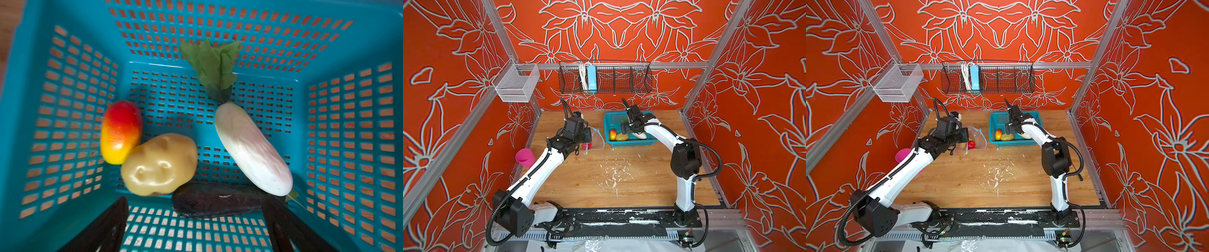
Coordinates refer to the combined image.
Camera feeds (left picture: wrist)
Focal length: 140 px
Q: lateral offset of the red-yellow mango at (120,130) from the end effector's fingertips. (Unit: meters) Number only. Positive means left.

+0.09

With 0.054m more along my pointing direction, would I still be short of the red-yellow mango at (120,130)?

Yes.

